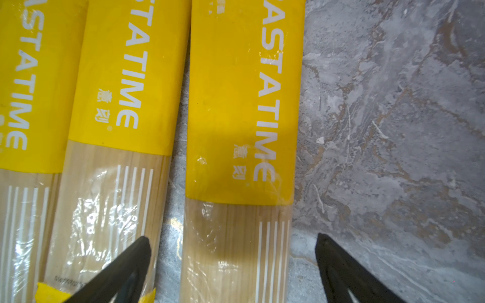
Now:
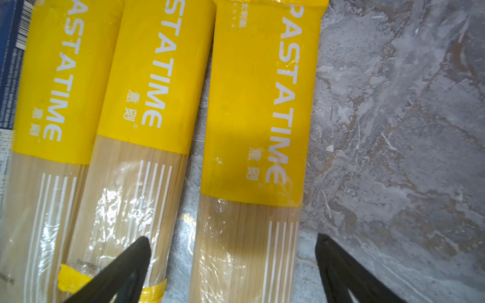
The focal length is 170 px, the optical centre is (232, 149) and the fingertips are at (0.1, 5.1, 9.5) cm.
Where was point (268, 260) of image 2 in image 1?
[260, 262]
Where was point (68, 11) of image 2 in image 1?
[25, 2]
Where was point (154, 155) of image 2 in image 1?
[133, 158]
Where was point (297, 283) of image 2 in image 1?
[292, 281]
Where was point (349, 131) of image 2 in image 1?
[339, 121]
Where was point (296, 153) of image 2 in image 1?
[284, 147]
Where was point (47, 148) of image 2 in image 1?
[12, 157]
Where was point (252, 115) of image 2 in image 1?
[236, 109]
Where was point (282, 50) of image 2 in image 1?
[265, 37]
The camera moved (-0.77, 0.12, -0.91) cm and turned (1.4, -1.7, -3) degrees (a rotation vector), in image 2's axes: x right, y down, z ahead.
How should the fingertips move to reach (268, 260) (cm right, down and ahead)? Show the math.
In image 1: (260, 262)
Lens distortion: small
With the camera's turn undone = (260, 262) rotated by (-1.4, 1.7, 3) degrees = (260, 270)
Disparity in y = 270 − 260 = 10 px
Pixels from centre = 270 − 149 = 121 px
Depth = (focal length × move down − pixels from centre × move ahead) / disparity = (170 × 0.12 − 121 × (-0.91)) / 10 = (20.4 − (-110.11)) / 10 = 130.51 / 10 = 13.1 cm
Right of the camera ≈ 2.7 cm
Down from the camera ≈ 8.0 cm
Offset = (right, down, depth) − fingertips = (2.7, 8.0, 13.1) − (0.1, 5.1, 9.5) = (2.6, 2.9, 3.6) cm
Between the fingers? no
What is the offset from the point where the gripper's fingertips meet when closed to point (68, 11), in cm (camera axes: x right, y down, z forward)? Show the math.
In image 1: (25, 2)
Lens distortion: small
With the camera's turn undone = (25, 2) rotated by (-1.4, 1.7, 3) degrees = (48, 4)
Disparity in x = 48 − 68 = -20 px
Pixels from centre = 48 − 232 = -184 px
Depth = (focal length × move right − pixels from centre × move ahead) / disparity = (170 × (-0.77) − (-184) × (-0.91)) / (-20) = (-130.9 − 167.44) / (-20) = -298.34 / (-20) = 14.9 cm
Right of the camera ≈ -14.5 cm
Down from the camera ≈ -11.4 cm
Offset = (right, down, depth) − fingertips = (-14.5, -11.4, 14.9) − (0.1, 5.1, 9.5) = (-14.6, -16.5, 5.4) cm
Between the fingers? no
